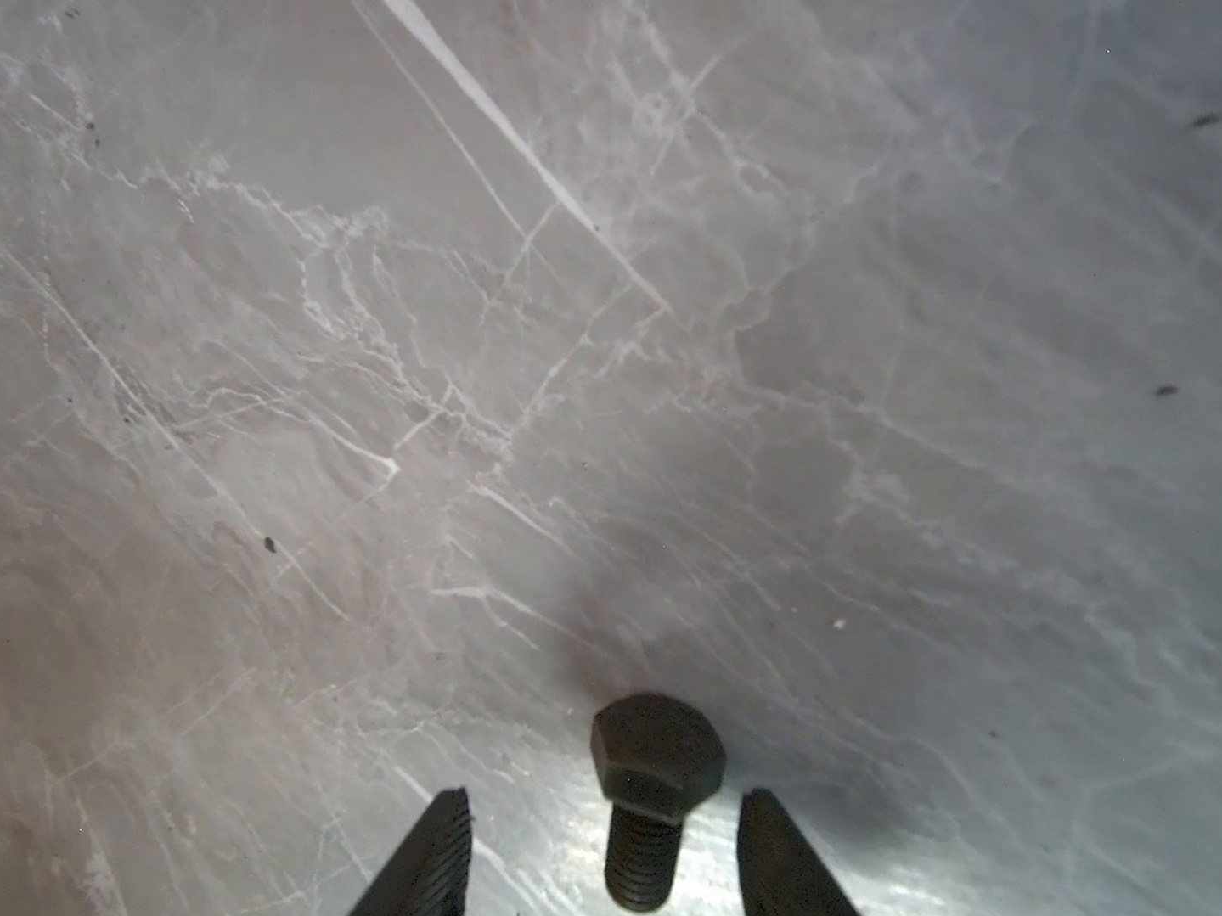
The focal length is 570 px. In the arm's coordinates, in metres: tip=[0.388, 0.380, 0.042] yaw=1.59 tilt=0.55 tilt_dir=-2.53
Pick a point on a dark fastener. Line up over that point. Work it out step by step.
Dark fastener: pixel (658, 748)
Spot straight below the gripper: (602, 813)
Offset right in the picture ≈ 0.009 m
Offset up in the picture ≈ 0.010 m
Picture right, in the arm's axes = (cos(yaw), sin(yaw)) = (cos(1.59), sin(1.59)) = (-0.019, 1.000)
Picture up, in the arm's axes = (-sin(yaw), cos(yaw)) = (-1.000, -0.019)
Move = offset right * picture right + offset up * picture up = 0.009 * (-0.019, 1.000) + 0.010 * (-1.000, -0.019) = (-0.010, 0.009) m
Target = tip + move = (0.388, 0.380) + (-0.010, 0.009) = (0.378, 0.389) m
Distance to move = sqrt((-0.010)^2 + 0.009^2) = 0.013 m
Lined up before the move (within 0.02 m)? 0.013 < 0.02, so yes
